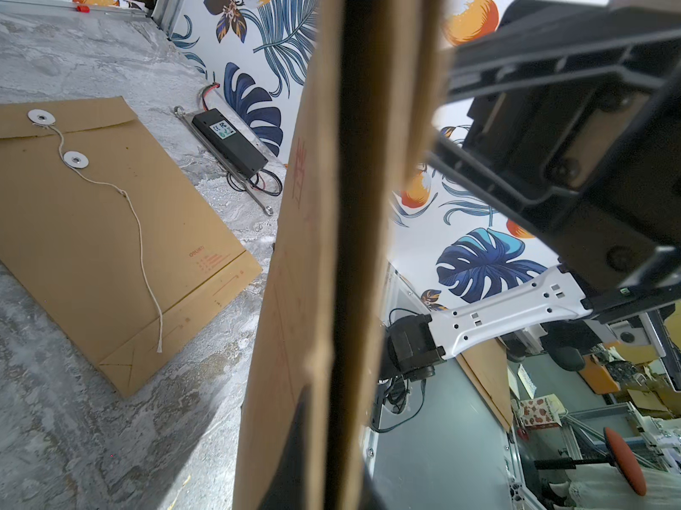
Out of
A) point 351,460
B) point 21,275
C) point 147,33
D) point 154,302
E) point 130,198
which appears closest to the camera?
point 351,460

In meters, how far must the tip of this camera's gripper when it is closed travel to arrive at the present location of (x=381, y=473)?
0.454

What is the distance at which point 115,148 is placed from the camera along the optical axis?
379 mm

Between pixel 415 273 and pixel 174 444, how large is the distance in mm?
636

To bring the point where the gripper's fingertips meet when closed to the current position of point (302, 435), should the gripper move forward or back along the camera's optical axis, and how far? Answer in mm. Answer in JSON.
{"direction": "back", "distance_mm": 26}

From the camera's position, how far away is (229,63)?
2.102 feet

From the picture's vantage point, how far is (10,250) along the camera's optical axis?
0.846 feet

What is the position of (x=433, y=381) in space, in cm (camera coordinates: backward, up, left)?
(-68.3, -26.9, -21.1)

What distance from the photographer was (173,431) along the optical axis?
0.294 metres

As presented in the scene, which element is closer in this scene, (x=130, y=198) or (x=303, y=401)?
(x=303, y=401)

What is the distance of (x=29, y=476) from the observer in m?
0.216

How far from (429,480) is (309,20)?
84.2cm

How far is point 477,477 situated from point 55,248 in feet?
2.657

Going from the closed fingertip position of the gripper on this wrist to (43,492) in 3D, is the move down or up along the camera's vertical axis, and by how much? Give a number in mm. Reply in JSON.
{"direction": "down", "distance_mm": 128}

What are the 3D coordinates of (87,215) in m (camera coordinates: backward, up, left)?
(-0.319, 0.044, 0.299)

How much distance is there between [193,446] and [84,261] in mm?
221

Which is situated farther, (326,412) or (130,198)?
(130,198)

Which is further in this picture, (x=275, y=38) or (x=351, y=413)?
(x=275, y=38)

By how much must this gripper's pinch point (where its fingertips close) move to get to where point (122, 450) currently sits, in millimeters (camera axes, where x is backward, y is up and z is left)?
(-163, -123, 196)

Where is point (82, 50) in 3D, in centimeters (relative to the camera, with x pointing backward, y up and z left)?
(-41.2, 30.2, 40.7)

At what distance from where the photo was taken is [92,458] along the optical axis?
24.5 cm

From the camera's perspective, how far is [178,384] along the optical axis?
1.032 ft

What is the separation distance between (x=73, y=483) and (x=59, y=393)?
0.070m

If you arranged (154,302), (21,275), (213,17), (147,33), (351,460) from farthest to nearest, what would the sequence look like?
1. (213,17)
2. (147,33)
3. (154,302)
4. (21,275)
5. (351,460)

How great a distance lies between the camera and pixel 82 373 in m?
0.262

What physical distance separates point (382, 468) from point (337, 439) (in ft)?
1.564

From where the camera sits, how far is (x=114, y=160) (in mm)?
370
